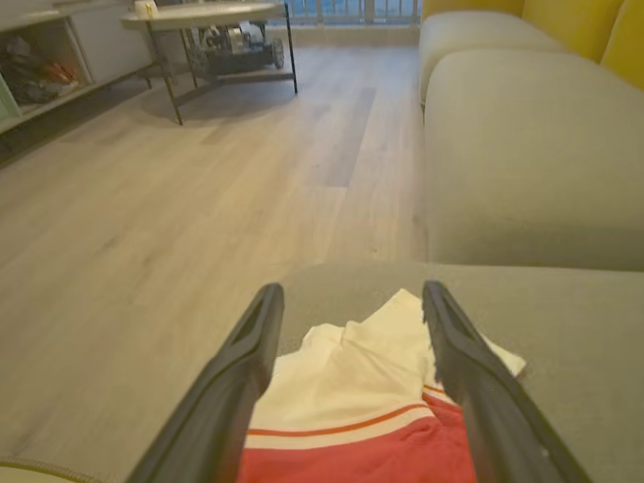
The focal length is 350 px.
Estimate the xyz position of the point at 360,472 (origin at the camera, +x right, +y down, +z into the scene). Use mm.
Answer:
(21, 125, 181)

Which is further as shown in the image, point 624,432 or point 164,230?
point 164,230

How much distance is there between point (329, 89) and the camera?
219.2 cm

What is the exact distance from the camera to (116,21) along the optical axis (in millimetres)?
2077

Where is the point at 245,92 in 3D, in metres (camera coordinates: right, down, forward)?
(-0.461, -0.913, 2.255)

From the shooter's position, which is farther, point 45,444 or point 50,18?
point 50,18

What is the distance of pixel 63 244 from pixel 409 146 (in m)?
1.287

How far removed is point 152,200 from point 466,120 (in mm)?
1058

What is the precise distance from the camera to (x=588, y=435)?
0.694 ft

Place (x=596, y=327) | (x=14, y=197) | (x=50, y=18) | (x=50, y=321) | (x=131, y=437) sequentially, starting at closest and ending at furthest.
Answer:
(x=596, y=327) → (x=131, y=437) → (x=50, y=321) → (x=14, y=197) → (x=50, y=18)

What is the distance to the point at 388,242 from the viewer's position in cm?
100.5

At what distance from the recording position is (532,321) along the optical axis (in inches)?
11.60

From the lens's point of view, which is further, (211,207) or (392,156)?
(392,156)

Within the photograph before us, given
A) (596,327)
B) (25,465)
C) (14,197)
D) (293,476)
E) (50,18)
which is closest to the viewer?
(293,476)

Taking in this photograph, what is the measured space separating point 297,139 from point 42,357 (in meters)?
1.215

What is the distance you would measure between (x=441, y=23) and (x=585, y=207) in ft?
5.752

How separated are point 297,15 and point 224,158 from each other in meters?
2.693

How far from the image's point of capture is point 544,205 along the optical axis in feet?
1.618

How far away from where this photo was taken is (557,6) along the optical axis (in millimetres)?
1580

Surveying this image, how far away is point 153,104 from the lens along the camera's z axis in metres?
2.162

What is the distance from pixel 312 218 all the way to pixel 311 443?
0.935 metres

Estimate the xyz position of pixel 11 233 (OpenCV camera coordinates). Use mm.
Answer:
(-1005, -24, 1192)

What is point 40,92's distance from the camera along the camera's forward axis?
5.915 feet
